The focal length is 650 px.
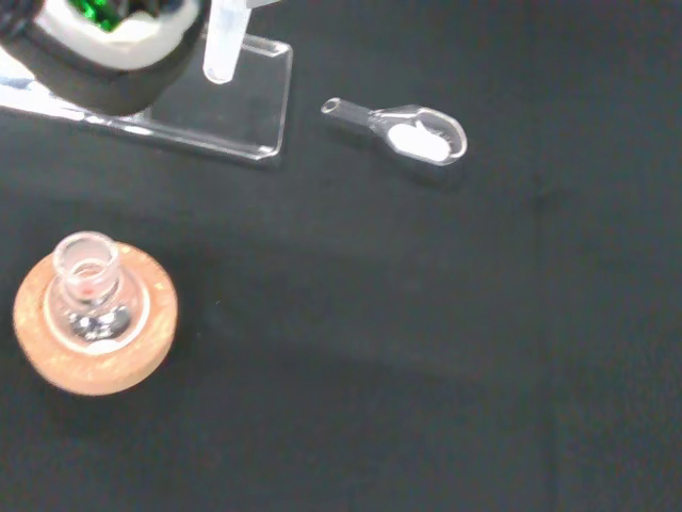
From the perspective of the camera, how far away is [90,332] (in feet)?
1.081

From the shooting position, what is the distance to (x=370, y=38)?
51.3cm

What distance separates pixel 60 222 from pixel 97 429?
124mm

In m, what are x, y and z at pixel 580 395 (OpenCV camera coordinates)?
(0.156, 0.092, 0.435)

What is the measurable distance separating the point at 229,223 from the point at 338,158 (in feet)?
0.311

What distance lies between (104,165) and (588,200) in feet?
1.156

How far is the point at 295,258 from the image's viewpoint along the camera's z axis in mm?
418

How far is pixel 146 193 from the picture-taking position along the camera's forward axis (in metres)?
0.408

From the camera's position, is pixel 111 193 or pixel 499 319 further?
pixel 499 319

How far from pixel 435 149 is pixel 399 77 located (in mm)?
70

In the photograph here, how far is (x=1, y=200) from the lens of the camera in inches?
14.99

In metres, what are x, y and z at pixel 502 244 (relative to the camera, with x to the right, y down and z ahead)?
(0.114, -0.009, 0.467)

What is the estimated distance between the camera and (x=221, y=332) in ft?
1.262

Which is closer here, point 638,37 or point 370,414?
point 370,414

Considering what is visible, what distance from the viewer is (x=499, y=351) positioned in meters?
0.431

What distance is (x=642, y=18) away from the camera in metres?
0.617

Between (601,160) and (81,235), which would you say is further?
(601,160)
